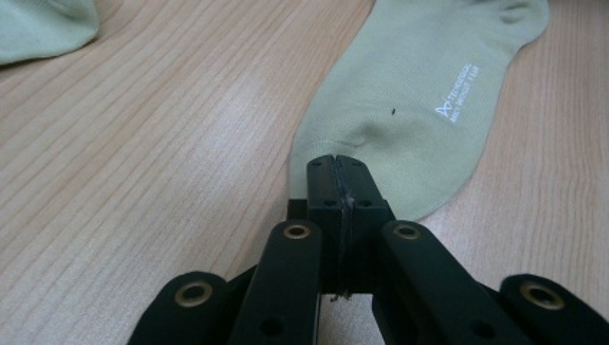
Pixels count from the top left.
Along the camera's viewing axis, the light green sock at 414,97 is 13.5cm out.
